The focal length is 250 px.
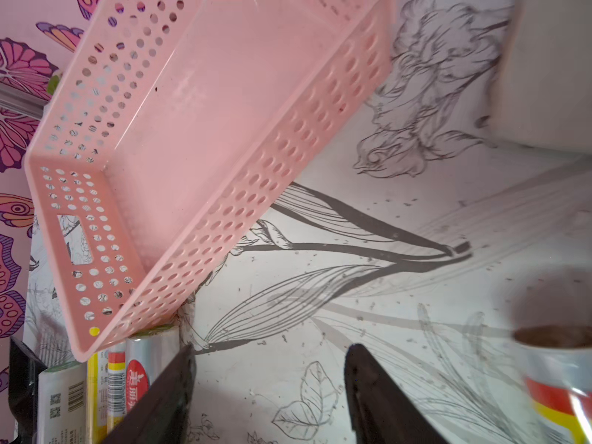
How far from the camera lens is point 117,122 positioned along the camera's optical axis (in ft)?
1.02

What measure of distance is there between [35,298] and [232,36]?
1.667 feet

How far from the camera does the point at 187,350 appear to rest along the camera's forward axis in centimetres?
8.8

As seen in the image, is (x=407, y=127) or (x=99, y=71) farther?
(x=99, y=71)

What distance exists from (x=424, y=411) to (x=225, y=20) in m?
0.38

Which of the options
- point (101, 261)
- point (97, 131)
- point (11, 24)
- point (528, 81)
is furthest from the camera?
point (11, 24)

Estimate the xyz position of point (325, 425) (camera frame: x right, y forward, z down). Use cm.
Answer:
(2.1, 19.0, 14.1)

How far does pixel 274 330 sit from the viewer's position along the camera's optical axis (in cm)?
21.3

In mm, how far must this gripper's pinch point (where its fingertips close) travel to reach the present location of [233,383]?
162

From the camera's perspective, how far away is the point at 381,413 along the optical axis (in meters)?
0.07

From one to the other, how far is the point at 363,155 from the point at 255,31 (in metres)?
0.17

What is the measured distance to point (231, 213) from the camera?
0.18 meters

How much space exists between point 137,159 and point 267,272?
0.24 meters

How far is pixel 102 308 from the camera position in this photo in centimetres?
21.9

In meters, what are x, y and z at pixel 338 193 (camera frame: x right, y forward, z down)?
(0.033, 0.202, -0.021)

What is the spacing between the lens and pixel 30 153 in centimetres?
27.0

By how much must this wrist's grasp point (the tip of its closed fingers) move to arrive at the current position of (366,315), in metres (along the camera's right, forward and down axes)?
(0.058, 0.091, 0.013)

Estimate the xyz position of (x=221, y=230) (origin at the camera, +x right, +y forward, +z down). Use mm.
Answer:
(-59, 189, 6)

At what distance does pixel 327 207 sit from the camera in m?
0.20

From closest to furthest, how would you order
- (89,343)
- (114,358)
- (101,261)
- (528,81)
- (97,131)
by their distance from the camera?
(528,81), (89,343), (114,358), (101,261), (97,131)

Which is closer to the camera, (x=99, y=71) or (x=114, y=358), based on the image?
(x=114, y=358)

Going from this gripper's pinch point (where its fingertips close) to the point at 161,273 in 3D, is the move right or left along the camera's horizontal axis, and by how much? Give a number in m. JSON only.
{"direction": "left", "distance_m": 0.090}

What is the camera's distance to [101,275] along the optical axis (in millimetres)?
240

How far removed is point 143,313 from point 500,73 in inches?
12.06

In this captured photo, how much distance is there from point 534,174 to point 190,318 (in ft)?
0.95

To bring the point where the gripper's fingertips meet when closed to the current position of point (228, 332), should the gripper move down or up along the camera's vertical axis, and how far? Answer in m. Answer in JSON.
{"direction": "down", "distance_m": 0.047}

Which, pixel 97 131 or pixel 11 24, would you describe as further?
pixel 11 24
